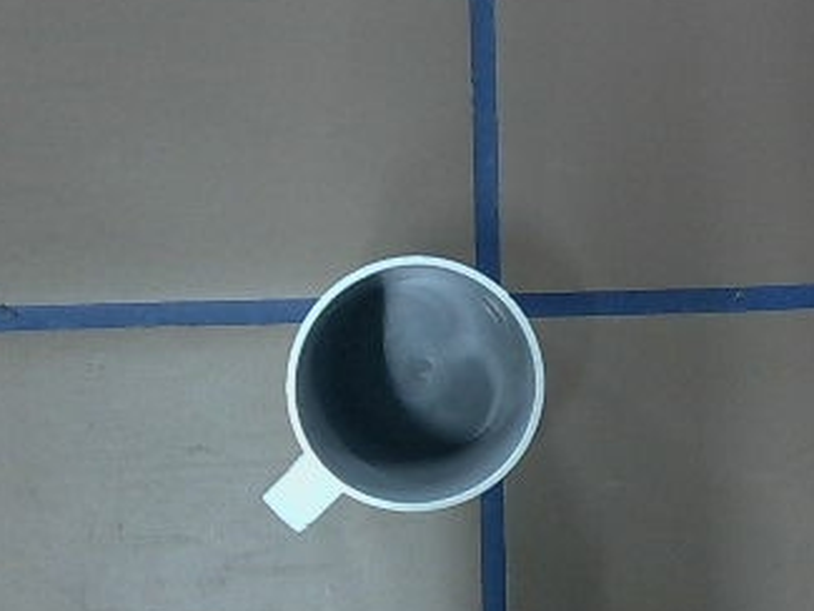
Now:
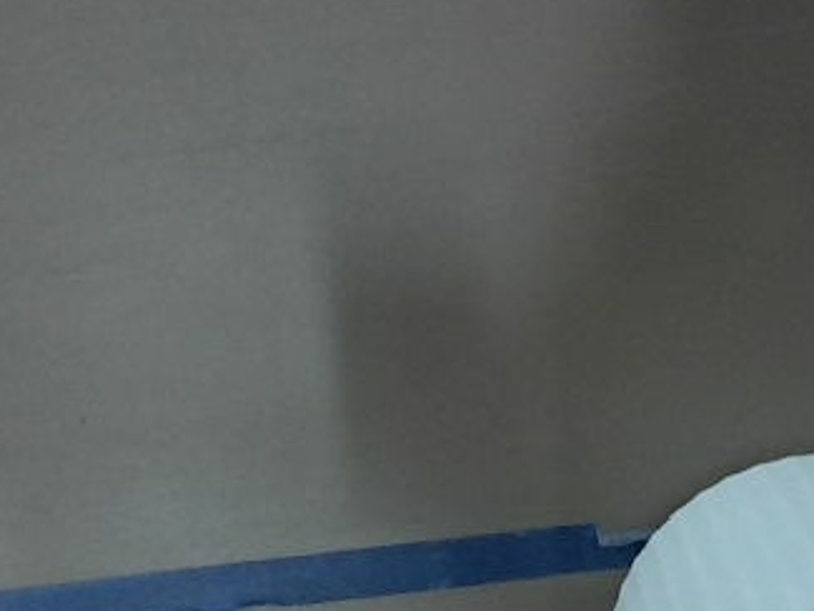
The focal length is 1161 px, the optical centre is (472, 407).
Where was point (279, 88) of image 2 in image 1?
[210, 94]
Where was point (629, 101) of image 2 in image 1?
[353, 116]
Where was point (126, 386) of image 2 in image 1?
[126, 214]
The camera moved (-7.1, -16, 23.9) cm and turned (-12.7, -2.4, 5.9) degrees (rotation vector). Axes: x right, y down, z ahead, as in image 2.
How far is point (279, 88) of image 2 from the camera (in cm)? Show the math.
In image 1: (210, 94)
Lens distortion: small
With the camera's turn undone = (210, 94) rotated by (12.7, 2.4, -5.9) degrees = (193, -170)
Shift in y = -170 − 88 = -258 px
Pixels from centre = -170 − 407 = -577 px
Depth = (focal length × move down − pixels from centre × move ahead) ÷ shift = (1161 × (-16) − (-577) × 23.9) ÷ (-258) = (-18576 − (-13790.3)) ÷ (-258) = -4785.7 ÷ (-258) = 18.5 cm
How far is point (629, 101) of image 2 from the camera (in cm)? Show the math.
In image 1: (353, 116)
Lens distortion: small
With the camera's turn undone = (353, 116) rotated by (12.7, 2.4, -5.9) degrees = (348, -163)
Shift in x = 348 − 629 = -281 px
Pixels from centre = 348 − 472 = -124 px
Depth = (focal length × move right − pixels from centre × move ahead) ÷ shift = (1161 × (-7.1) − (-124) × 23.9) ÷ (-281) = (-8243.1 − (-2963.6)) ÷ (-281) = -5279.5 ÷ (-281) = 18.8 cm
